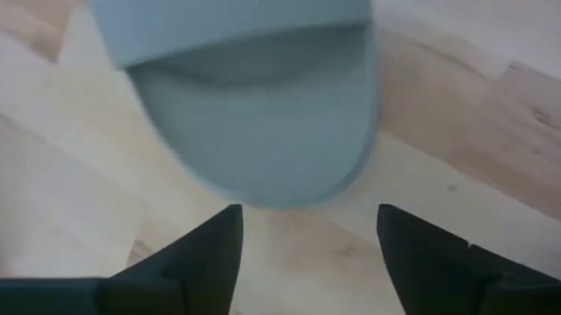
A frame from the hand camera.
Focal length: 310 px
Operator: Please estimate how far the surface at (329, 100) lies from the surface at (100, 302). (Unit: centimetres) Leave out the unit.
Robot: 10.5
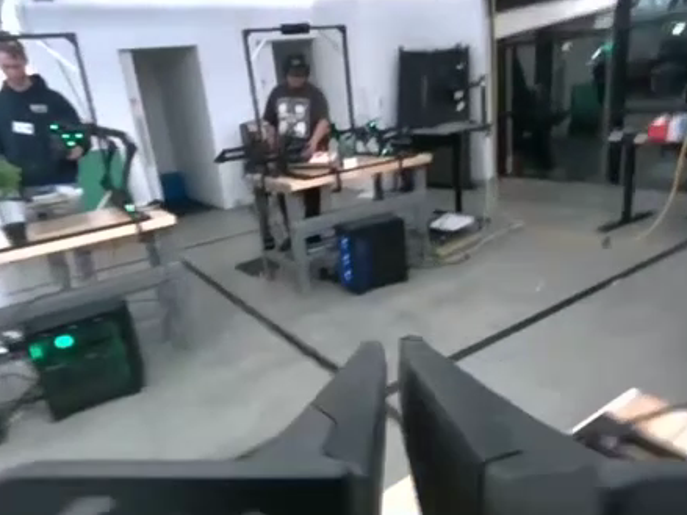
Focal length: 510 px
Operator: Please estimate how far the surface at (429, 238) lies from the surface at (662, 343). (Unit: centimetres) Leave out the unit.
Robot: 198.0
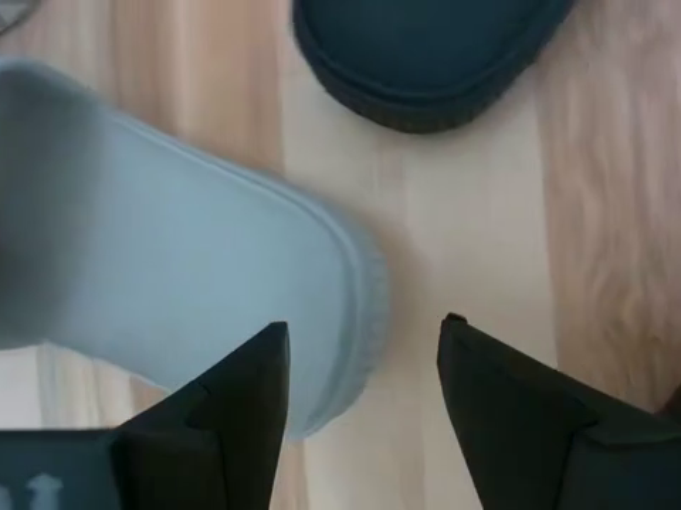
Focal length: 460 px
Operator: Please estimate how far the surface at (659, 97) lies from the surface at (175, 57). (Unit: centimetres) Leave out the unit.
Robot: 17.3
